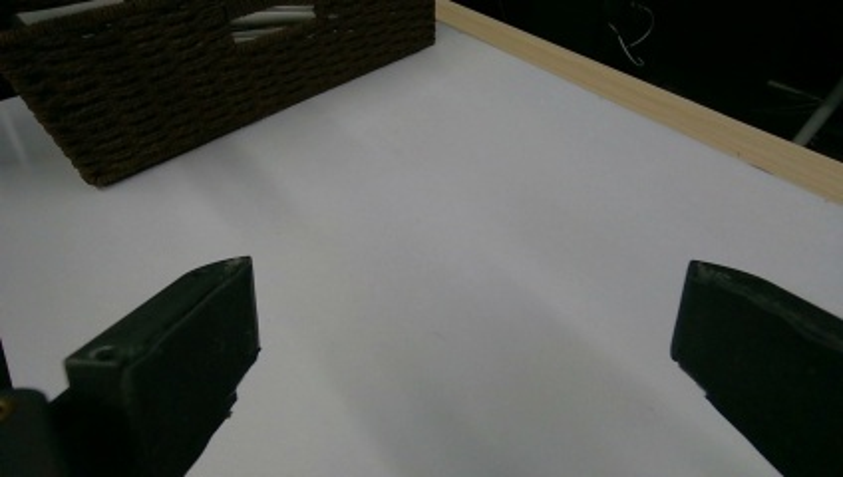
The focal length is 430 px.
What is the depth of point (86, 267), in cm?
30.1
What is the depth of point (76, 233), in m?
0.32
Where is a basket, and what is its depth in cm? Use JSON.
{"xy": [199, 68], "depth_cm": 35.2}
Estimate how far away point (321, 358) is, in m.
0.25
